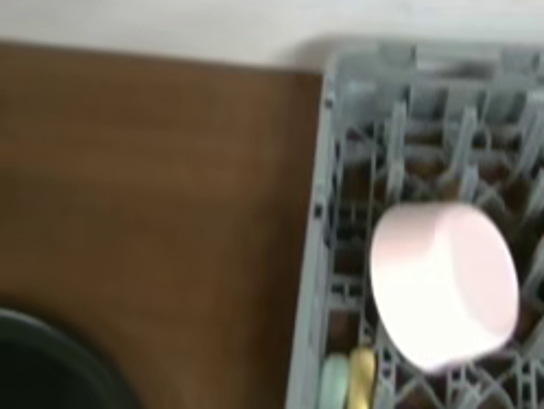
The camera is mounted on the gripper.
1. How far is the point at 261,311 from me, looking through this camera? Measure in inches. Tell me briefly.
Along the camera's viewing axis, the point at 261,311 is 22.4 in out.
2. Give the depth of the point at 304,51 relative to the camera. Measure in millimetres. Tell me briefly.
Looking through the camera, the point at 304,51 is about 666 mm away.
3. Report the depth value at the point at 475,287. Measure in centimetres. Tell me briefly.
From where the picture was taken, the point at 475,287 is about 46.0 cm away.
